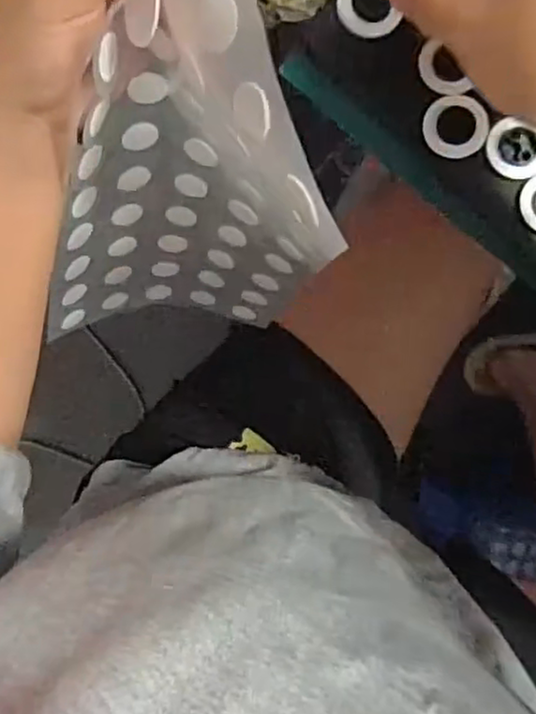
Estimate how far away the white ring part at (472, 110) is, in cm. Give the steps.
Edge pixels: (421, 127), (489, 127)
Real span ≈ 3.0 cm
Span in pixels = 489 − 421 = 68 px
Focal length ≈ 670 px
Depth = focal length × real span ÷ span in pixels = 670 × 3.0 ÷ 68 = 29.6 cm
